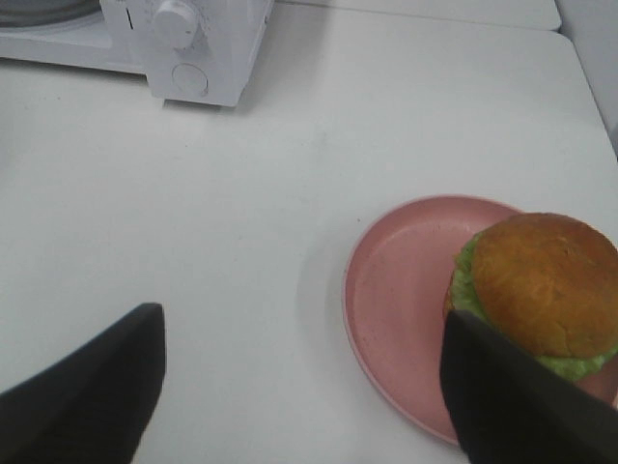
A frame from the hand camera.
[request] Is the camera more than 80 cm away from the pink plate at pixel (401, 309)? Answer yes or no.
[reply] no
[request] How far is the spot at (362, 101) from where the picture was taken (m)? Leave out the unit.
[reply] 0.526
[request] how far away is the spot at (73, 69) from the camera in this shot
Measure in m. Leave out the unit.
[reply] 0.537
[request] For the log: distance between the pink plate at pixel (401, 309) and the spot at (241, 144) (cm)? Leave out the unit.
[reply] 22.6
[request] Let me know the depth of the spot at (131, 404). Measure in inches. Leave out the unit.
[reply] 3.8
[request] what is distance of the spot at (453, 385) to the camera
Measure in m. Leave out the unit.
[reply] 0.114
